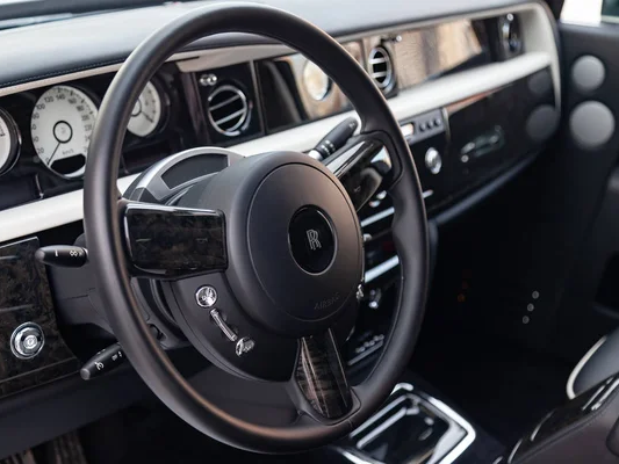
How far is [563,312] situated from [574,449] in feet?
3.06

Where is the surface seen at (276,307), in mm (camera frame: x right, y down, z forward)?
(-33, 77, 801)

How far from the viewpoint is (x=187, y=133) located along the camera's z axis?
3.82ft

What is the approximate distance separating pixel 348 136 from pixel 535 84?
97 centimetres

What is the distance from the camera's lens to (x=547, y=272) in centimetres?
206

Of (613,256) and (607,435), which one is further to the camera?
(613,256)

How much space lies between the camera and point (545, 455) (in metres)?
1.20

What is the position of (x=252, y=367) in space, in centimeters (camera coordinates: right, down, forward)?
(-6, 14, 83)

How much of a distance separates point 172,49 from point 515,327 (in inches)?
62.2

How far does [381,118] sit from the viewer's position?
102cm

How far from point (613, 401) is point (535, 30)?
1070mm

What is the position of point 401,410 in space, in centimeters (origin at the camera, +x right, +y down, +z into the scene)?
(19, 36, 159)

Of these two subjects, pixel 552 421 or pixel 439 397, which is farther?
pixel 439 397

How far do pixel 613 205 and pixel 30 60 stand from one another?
55.8 inches

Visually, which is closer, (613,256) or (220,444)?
(220,444)

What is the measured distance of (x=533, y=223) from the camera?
2.05 meters

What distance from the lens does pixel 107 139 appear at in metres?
0.72

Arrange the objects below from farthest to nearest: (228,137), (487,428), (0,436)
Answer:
(487,428) → (228,137) → (0,436)

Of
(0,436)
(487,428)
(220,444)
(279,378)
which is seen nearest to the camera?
(279,378)

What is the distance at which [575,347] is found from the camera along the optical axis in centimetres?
203

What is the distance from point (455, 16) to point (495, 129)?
0.88ft

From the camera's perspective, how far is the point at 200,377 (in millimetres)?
1127

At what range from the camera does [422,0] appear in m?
1.56
